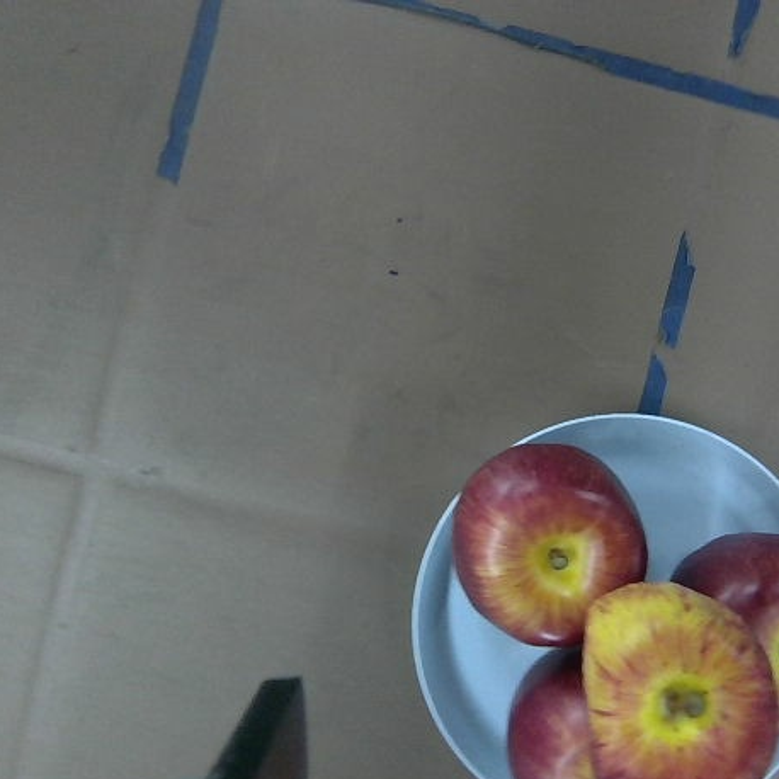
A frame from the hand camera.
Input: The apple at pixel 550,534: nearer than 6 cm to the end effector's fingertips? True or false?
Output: False.
